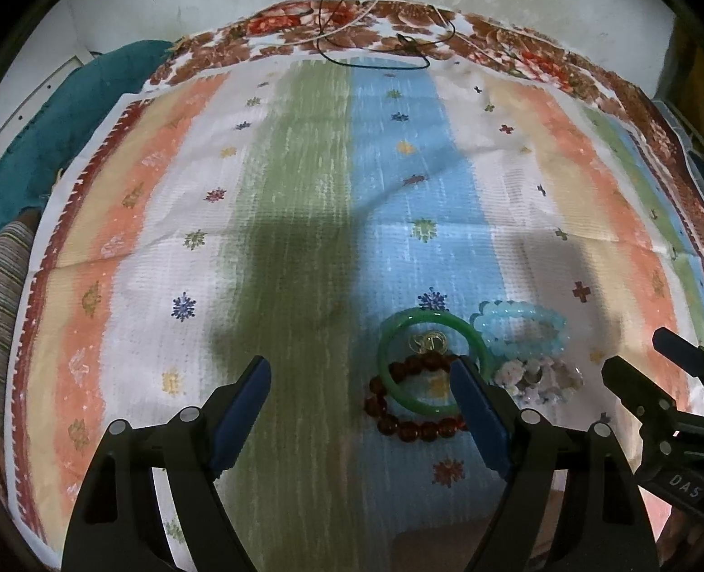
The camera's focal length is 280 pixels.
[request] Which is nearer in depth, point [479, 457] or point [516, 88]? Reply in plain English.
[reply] Between point [479, 457] and point [516, 88], the one closer to the camera is point [479, 457].
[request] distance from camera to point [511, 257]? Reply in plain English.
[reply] The depth of point [511, 257] is 19.7 centimetres.
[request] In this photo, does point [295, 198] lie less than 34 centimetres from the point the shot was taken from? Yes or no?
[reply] yes
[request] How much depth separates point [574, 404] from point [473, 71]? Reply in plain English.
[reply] The extra depth of point [473, 71] over point [574, 404] is 20.5 centimetres.
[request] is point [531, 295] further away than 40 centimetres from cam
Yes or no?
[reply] no
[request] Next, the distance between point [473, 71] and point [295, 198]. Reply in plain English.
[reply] From point [473, 71] to point [295, 198] it is 42.3 centimetres.
